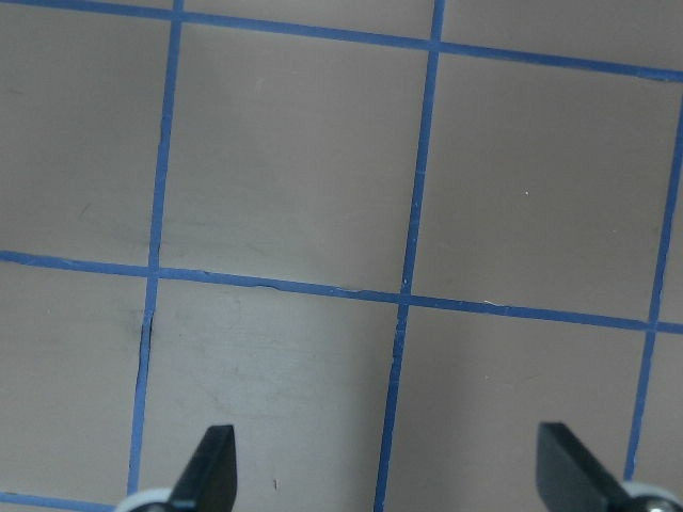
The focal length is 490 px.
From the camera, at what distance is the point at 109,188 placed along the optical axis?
46.5 cm

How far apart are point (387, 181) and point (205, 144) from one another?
175mm

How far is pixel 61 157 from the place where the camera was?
0.463 m

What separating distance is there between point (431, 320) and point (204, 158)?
0.870ft

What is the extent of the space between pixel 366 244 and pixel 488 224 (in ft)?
0.385

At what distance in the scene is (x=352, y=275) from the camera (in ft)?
1.547

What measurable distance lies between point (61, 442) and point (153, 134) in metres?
0.310

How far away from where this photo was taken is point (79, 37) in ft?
1.500

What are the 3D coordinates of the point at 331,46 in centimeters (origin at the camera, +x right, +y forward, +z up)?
(-1.4, 46.0, 19.5)

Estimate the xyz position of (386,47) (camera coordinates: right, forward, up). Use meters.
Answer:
(0.038, 0.460, 0.194)

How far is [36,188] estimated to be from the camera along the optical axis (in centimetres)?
46.5

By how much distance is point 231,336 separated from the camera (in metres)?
0.474

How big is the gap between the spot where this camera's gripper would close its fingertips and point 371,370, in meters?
0.321

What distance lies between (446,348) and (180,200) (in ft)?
0.952

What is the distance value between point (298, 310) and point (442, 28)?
11.74 inches

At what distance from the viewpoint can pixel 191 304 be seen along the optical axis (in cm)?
47.2

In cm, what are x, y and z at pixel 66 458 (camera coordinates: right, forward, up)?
(-27.2, 47.8, -19.8)

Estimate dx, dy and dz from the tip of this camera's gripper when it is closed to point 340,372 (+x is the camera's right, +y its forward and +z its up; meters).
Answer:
(-0.017, 0.316, -0.055)

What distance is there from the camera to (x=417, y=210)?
46.9 cm

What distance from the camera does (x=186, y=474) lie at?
0.385 ft

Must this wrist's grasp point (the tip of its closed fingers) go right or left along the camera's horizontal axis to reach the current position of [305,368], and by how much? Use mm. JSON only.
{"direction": "left", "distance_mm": 51}

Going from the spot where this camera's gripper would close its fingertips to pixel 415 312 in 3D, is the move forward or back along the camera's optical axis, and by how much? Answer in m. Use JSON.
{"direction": "forward", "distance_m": 0.314}
